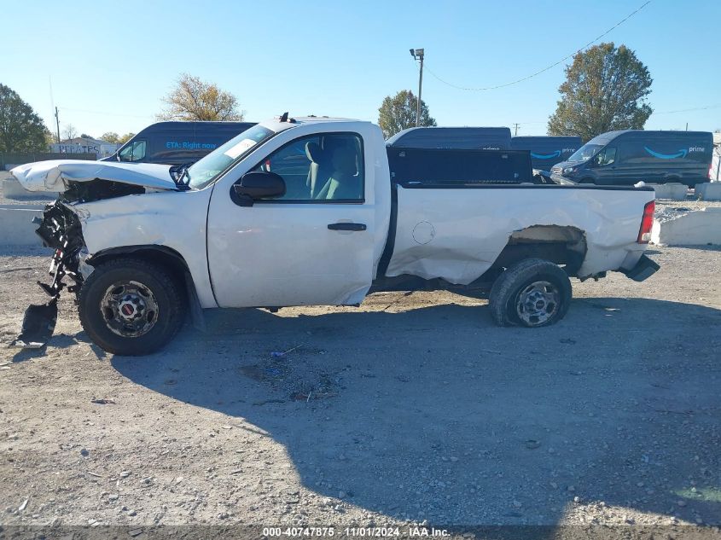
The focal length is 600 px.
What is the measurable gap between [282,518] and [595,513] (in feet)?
5.45

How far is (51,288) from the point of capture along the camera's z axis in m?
5.49

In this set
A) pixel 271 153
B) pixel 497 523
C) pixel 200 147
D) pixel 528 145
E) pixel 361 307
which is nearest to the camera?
pixel 497 523

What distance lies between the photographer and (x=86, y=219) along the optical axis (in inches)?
194

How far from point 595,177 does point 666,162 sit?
148 inches

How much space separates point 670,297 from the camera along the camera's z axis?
7742mm

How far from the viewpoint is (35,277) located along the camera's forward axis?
8023mm

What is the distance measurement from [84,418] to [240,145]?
2779 millimetres

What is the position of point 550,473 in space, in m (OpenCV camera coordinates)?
(1.13, 1.21, 3.54)

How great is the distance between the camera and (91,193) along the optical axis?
5.18 meters

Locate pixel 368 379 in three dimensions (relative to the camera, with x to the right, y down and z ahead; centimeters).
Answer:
(6, 90, 488)

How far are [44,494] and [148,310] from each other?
2.08 meters

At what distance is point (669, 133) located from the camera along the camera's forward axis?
24.2m

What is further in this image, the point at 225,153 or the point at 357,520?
the point at 225,153

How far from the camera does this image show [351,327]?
20.5ft

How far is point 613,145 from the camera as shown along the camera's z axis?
907 inches

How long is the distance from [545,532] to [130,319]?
3.70m

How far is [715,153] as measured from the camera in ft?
120

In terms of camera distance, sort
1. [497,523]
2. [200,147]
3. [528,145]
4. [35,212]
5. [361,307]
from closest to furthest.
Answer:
[497,523]
[361,307]
[35,212]
[200,147]
[528,145]

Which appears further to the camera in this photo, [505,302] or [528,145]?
[528,145]

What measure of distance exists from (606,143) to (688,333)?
18.8 metres

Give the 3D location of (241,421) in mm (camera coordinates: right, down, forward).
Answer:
(-830, 1055, 4137)

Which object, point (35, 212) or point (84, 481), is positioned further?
point (35, 212)
